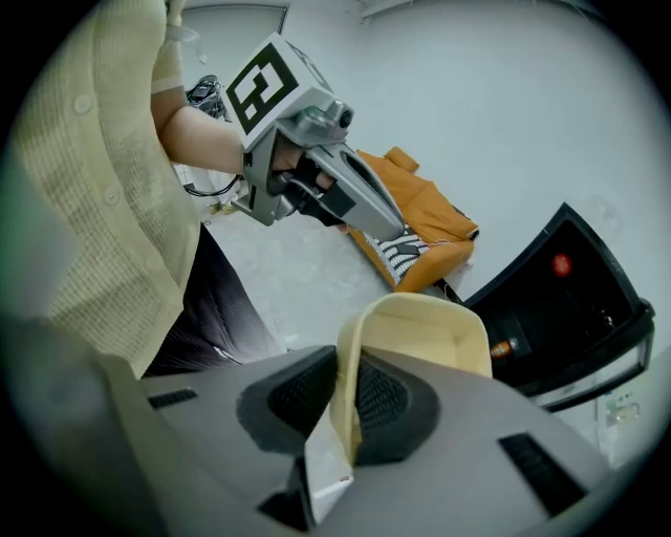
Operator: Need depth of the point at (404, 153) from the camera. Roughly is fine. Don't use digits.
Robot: one hundred twenty-four centimetres
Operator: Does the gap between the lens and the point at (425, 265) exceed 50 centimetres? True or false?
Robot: true
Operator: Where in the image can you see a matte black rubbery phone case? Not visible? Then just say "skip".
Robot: skip
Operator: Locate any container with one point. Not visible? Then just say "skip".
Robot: (430, 337)
